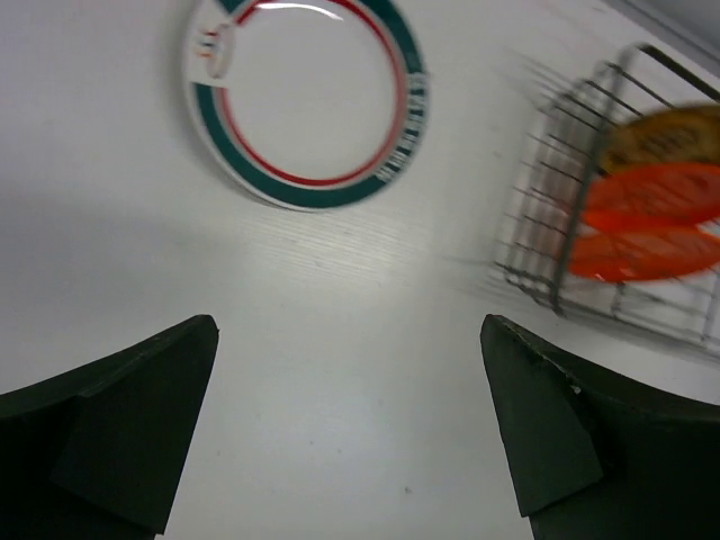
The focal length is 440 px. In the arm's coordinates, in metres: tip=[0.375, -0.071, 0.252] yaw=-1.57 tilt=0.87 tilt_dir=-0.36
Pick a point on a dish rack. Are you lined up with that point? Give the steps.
Dish rack: pixel (557, 215)
Going straight down, the gripper lands at: (247, 273)
Offset right in the image ~ 0.340 m
Offset up in the image ~ 0.055 m
Image right, in the arm's axes = (cos(yaw), sin(yaw)) = (cos(-1.57), sin(-1.57)) = (0.001, -1.000)
Image up, in the arm's axes = (-sin(yaw), cos(yaw)) = (1.000, 0.001)
Move = offset right * image right + offset up * image up = 0.340 * (0.001, -1.000) + 0.055 * (1.000, 0.001) = (0.055, -0.340) m
New position = tip + move = (0.375, -0.071) + (0.055, -0.340) = (0.430, -0.411) m
Length of the move = sqrt(0.055**2 + (-0.340)**2) = 0.344 m
Lined up (within 0.02 m)? 0.344 >= 0.02, so no
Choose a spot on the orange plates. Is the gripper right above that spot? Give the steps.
Orange plates: pixel (647, 225)
Going straight down, the gripper lands at: (247, 273)
Offset right in the image ~ 0.380 m
Offset up in the image ~ 0.041 m
Image right, in the arm's axes = (cos(yaw), sin(yaw)) = (cos(-1.57), sin(-1.57)) = (0.001, -1.000)
Image up, in the arm's axes = (-sin(yaw), cos(yaw)) = (1.000, 0.001)
Move = offset right * image right + offset up * image up = 0.380 * (0.001, -1.000) + 0.041 * (1.000, 0.001) = (0.041, -0.380) m
New position = tip + move = (0.375, -0.071) + (0.041, -0.380) = (0.416, -0.451) m
Length of the move = sqrt(0.041**2 + (-0.380)**2) = 0.382 m
Lined up (within 0.02 m)? 0.382 >= 0.02, so no
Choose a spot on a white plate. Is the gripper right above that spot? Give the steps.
White plate: pixel (309, 101)
Going straight down, the gripper lands at: (247, 273)
Offset right in the image ~ 0.054 m
Offset up in the image ~ 0.146 m
Image right, in the arm's axes = (cos(yaw), sin(yaw)) = (cos(-1.57), sin(-1.57)) = (0.001, -1.000)
Image up, in the arm's axes = (-sin(yaw), cos(yaw)) = (1.000, 0.001)
Move = offset right * image right + offset up * image up = 0.054 * (0.001, -1.000) + 0.146 * (1.000, 0.001) = (0.146, -0.054) m
New position = tip + move = (0.375, -0.071) + (0.146, -0.054) = (0.521, -0.125) m
Length of the move = sqrt(0.146**2 + (-0.054)**2) = 0.156 m
Lined up (within 0.02 m)? 0.156 >= 0.02, so no
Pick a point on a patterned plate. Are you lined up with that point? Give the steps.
Patterned plate: pixel (664, 134)
Going straight down, the gripper lands at: (247, 273)
Offset right in the image ~ 0.384 m
Offset up in the image ~ 0.129 m
Image right, in the arm's axes = (cos(yaw), sin(yaw)) = (cos(-1.57), sin(-1.57)) = (0.001, -1.000)
Image up, in the arm's axes = (-sin(yaw), cos(yaw)) = (1.000, 0.001)
Move = offset right * image right + offset up * image up = 0.384 * (0.001, -1.000) + 0.129 * (1.000, 0.001) = (0.129, -0.384) m
New position = tip + move = (0.375, -0.071) + (0.129, -0.384) = (0.504, -0.455) m
Length of the move = sqrt(0.129**2 + (-0.384)**2) = 0.405 m
Lined up (within 0.02 m)? 0.405 >= 0.02, so no
